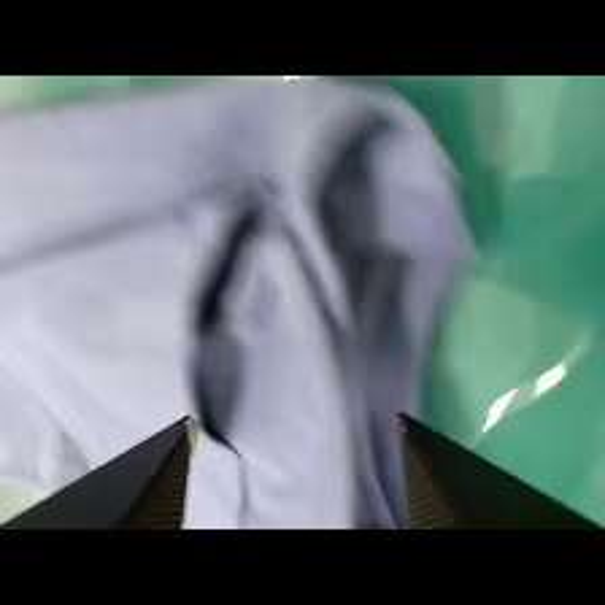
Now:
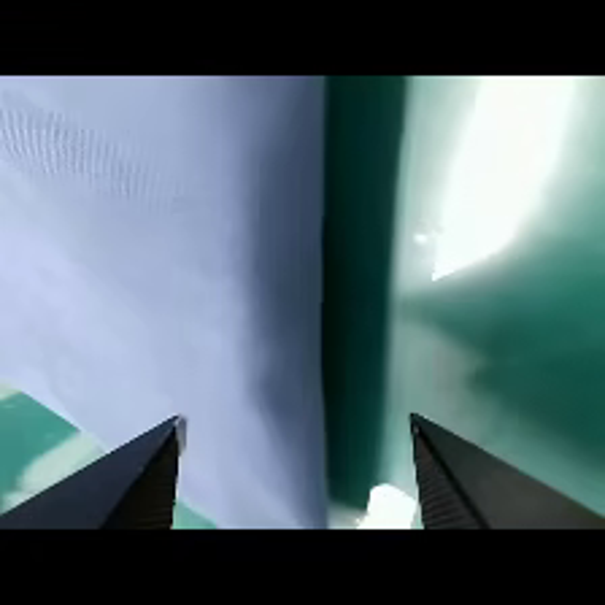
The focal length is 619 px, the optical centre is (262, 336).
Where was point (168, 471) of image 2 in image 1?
on the gripper
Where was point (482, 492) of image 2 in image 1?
on the gripper
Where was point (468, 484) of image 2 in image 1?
on the gripper
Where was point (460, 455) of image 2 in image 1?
on the gripper
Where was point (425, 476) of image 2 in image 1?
on the gripper
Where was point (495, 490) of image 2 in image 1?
on the gripper
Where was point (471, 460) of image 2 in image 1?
on the gripper
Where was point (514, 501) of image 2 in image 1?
on the gripper
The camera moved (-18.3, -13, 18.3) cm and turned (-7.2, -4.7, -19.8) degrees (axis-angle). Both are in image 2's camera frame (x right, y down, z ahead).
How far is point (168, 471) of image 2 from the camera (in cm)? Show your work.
Match in image 1: it moves with the camera, so can't triangulate
Depth by eye: about 15.1 cm
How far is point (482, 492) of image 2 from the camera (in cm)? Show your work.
Match in image 1: it moves with the camera, so can't triangulate
Depth by eye: about 12.5 cm
